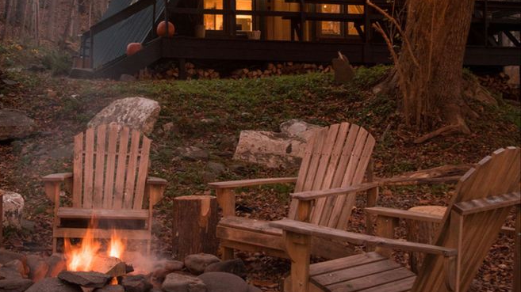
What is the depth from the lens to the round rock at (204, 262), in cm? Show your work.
Opposite edges: (184, 266), (220, 261)
True span parallel to the image plane ≈ 22.7 cm
Span in pixels = √((220 - 184)² + (266 - 261)²) = 36 px
Focal length ≈ 660 px
Depth = focal length · true span / span in pixels = 660 · 22.7 / 36 = 416.2 cm
